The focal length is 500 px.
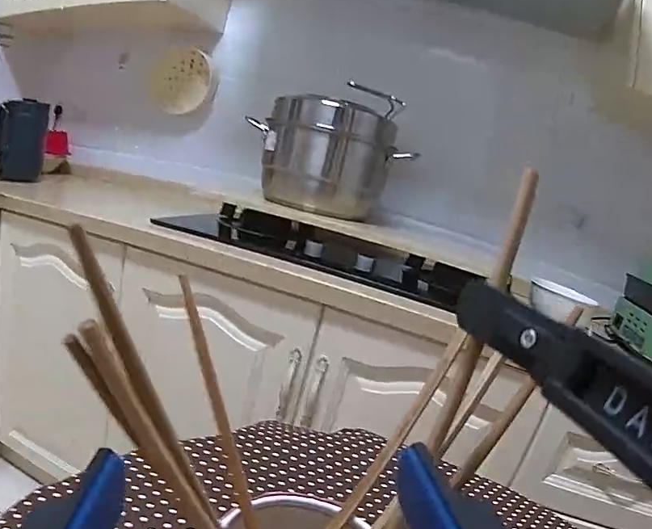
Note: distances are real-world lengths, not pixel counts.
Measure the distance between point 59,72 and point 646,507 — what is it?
7.082ft

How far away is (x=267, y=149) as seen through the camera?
1047 mm

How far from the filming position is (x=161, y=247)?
888 millimetres

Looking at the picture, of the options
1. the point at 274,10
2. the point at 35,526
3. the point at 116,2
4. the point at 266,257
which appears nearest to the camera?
the point at 35,526

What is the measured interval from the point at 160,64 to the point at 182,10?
30.5cm

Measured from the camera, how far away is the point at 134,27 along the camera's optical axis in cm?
140.3

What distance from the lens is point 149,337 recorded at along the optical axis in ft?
3.027

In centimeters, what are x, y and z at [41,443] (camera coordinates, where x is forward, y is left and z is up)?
(107.2, 73.0, -45.3)

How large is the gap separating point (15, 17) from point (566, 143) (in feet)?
5.662

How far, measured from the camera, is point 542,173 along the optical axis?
4.033ft

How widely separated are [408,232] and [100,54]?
1.243 meters

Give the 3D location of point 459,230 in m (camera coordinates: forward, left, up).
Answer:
(1.309, -0.360, 0.096)

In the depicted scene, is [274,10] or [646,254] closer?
[646,254]

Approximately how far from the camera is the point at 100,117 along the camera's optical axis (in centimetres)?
156.7

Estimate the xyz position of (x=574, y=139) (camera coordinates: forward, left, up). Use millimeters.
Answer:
(1190, -669, 348)

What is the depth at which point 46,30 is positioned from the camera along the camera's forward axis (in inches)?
56.77

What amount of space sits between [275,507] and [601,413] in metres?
0.175

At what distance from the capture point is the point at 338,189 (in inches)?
40.68

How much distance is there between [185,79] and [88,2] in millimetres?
401

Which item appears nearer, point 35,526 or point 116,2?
point 35,526

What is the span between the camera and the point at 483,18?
121.5 cm

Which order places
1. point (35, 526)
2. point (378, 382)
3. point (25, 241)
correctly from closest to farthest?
1. point (35, 526)
2. point (378, 382)
3. point (25, 241)

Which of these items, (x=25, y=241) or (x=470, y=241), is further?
(x=470, y=241)
